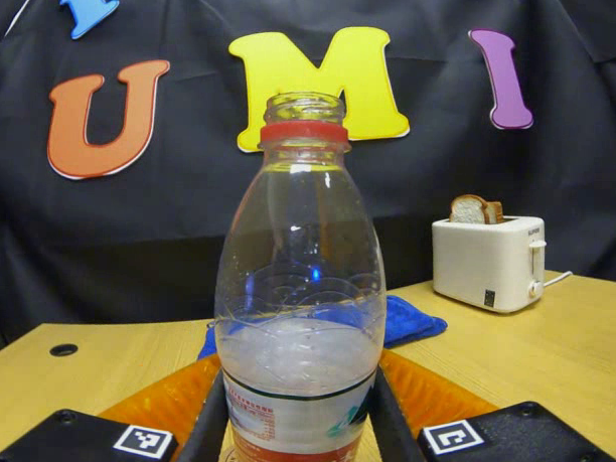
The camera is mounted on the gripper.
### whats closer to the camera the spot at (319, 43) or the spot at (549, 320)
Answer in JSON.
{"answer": "spot at (549, 320)"}

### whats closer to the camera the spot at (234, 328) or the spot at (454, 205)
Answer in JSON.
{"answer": "spot at (234, 328)"}

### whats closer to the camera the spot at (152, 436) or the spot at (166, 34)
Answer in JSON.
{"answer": "spot at (152, 436)"}

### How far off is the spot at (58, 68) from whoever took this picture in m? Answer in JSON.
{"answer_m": 0.486}

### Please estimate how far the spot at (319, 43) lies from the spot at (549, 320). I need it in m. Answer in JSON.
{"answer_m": 0.690}

